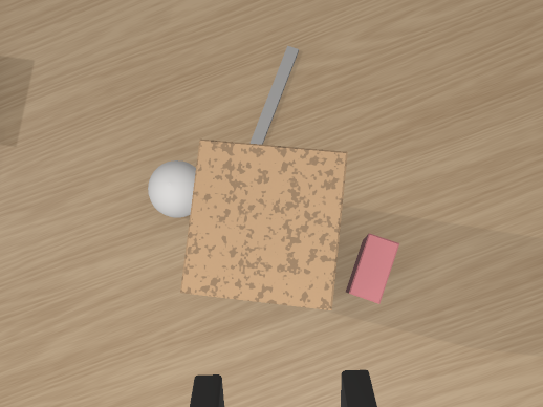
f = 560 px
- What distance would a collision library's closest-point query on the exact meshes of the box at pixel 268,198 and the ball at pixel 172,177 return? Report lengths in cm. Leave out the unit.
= 3
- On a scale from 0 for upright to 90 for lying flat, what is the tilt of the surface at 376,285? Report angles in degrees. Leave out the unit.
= 90
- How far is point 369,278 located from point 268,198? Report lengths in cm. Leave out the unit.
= 12
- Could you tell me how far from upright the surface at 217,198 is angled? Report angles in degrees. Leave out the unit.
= 90
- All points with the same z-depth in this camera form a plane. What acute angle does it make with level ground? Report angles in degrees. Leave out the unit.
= 10
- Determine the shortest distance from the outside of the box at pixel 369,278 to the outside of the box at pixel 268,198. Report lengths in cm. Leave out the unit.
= 1
